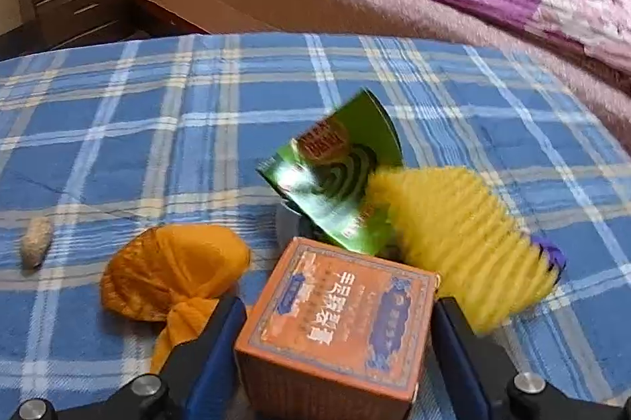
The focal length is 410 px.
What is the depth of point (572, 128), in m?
0.301
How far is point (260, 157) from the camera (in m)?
0.222
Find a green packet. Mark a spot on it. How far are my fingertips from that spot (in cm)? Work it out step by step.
Where the fingertips would meet: at (342, 306), depth ≈ 13.1 cm
Green packet: at (320, 171), depth ≈ 18.6 cm
Forward = object depth - fingertip depth = 18.6 - 13.1 = 5.5 cm
Right of the fingertips ≈ -1.0 cm
Down from the fingertips ≈ -4.7 cm
Distance = sqrt(forward^2 + right^2 + down^2) = sqrt(5.5^2 + (-1.0)^2 + (-4.7)^2) = 7.3 cm
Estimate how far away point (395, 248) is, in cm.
16.9
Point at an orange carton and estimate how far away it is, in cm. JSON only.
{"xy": [331, 343], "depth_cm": 10.0}
